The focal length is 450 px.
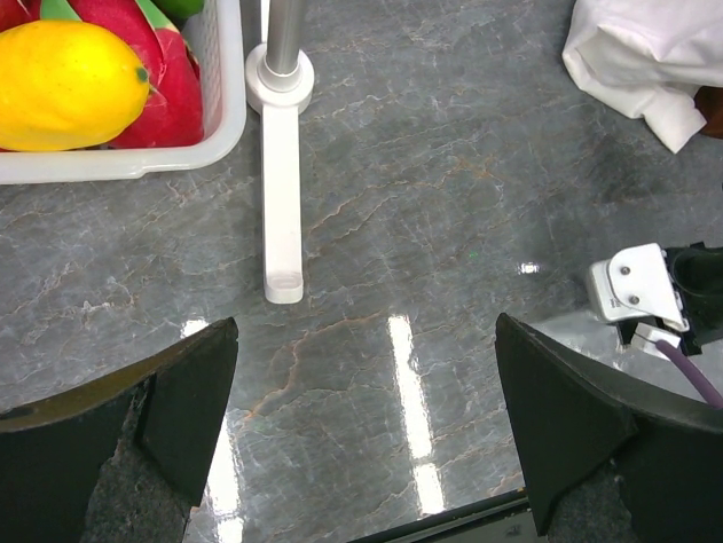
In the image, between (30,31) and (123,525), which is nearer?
(123,525)

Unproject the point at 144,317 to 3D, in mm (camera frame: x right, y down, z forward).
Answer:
(-169, 36, 351)

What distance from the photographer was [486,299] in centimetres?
41.8

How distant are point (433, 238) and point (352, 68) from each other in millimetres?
173

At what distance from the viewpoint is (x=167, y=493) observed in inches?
3.91

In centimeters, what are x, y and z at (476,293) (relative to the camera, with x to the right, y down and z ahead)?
(10.7, 2.1, 41.6)

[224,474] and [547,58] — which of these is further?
[547,58]

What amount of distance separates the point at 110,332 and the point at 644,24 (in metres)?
0.530

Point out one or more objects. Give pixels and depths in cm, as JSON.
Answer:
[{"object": "yellow mango", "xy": [65, 81], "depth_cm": 20.8}]

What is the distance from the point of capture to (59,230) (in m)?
0.343

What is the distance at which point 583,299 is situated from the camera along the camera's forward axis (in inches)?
17.42

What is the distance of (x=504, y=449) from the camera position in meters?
0.409

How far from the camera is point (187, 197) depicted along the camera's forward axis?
0.366 metres

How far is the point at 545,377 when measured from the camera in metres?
0.105

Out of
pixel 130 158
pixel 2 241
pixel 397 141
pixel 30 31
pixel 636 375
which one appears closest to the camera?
pixel 30 31

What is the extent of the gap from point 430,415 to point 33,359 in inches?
12.42

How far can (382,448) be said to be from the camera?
0.384 m

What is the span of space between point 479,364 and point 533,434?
30.7cm
